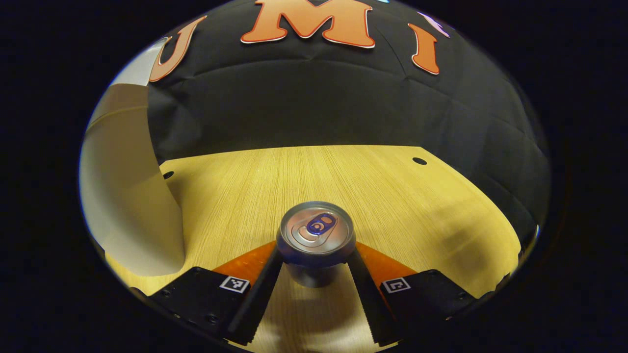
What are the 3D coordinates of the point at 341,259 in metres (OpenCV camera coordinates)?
(0.022, 0.071, 0.106)

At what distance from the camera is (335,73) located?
315 mm

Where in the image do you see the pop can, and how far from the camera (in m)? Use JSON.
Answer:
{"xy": [316, 235], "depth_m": 0.109}

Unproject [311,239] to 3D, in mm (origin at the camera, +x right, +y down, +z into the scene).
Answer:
(-1, 50, 106)

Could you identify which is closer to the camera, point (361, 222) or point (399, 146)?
point (361, 222)

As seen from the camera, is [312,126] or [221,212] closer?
[221,212]

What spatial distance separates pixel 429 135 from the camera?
49.7 cm

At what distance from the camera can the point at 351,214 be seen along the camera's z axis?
0.272 m

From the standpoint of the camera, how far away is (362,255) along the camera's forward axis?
11.5 centimetres

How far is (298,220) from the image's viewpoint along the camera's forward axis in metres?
0.117

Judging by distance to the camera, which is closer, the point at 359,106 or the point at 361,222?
the point at 361,222

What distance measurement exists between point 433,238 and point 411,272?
8.15 inches

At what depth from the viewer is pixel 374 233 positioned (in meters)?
0.234

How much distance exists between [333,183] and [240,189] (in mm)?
215

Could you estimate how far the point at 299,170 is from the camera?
1.289 ft

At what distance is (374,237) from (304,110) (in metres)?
0.382

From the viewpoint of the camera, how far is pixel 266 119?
1.293 ft

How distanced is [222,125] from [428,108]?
2.330 ft
